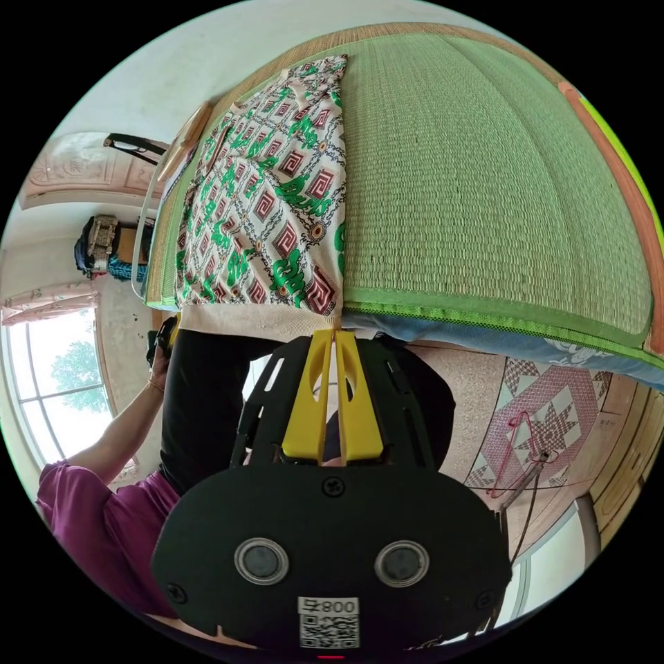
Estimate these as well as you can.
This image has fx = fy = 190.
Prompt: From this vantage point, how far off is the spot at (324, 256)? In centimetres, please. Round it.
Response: 19 cm

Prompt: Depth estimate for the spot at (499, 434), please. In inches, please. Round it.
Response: 20 in

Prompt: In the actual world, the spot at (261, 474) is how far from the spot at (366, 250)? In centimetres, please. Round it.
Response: 19 cm

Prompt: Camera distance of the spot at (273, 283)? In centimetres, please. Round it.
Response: 23 cm

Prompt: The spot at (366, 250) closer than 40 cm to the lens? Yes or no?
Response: yes

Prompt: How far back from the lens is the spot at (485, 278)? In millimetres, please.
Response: 128 mm

